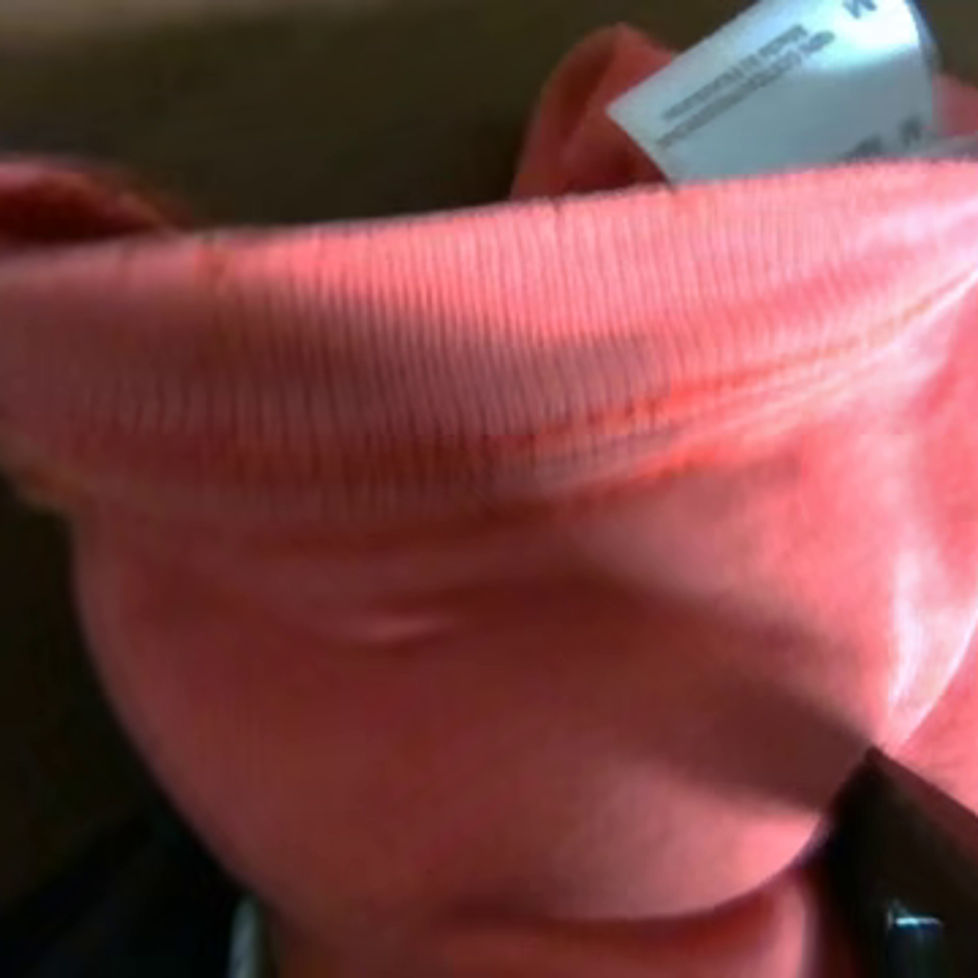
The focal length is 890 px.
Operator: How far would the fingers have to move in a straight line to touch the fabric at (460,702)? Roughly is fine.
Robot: Looks like 3 cm.
